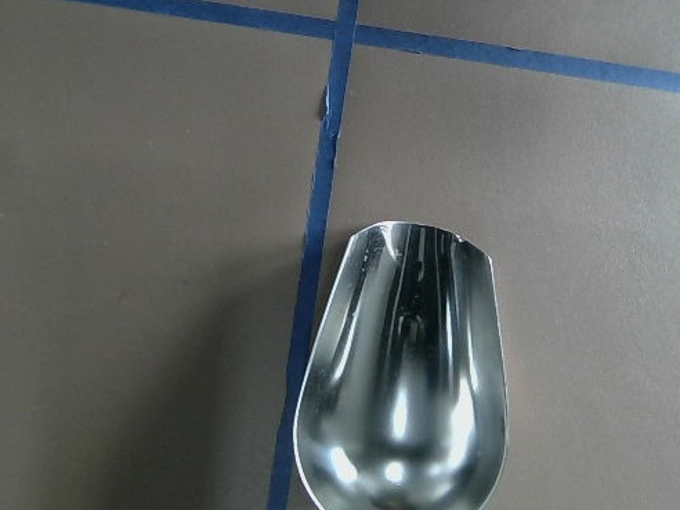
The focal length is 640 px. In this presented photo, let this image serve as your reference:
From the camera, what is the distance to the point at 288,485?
1.077ft

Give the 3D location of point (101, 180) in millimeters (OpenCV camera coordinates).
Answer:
(-120, -38, 323)

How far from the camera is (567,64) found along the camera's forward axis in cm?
32.7

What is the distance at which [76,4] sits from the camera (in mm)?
321

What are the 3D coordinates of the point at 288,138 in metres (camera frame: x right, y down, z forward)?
(-0.026, -0.059, 0.324)

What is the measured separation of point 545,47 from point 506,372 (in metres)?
0.169

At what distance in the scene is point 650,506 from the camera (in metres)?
0.333

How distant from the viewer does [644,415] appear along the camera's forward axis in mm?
332

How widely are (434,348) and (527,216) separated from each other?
86mm

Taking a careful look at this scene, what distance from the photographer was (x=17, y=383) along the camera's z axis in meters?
0.324

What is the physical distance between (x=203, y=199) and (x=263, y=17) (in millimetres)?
98

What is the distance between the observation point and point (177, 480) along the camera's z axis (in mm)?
327

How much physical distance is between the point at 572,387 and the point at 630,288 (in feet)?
0.197

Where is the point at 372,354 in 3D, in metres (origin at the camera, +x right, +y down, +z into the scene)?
(0.016, 0.047, 0.306)

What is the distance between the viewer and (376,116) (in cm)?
32.5

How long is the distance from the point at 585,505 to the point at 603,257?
12.8cm

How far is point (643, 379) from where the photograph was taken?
33.2 cm

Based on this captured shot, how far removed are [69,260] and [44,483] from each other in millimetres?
112
